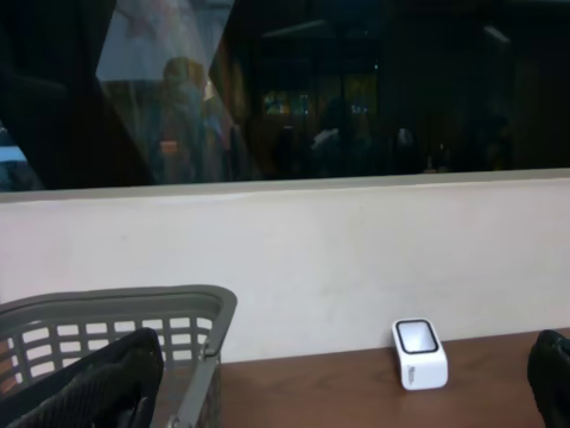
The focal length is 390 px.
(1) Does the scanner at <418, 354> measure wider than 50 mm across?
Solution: Yes
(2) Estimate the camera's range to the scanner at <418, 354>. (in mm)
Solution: ~713 mm
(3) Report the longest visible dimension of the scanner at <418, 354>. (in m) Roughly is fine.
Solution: ~0.13 m
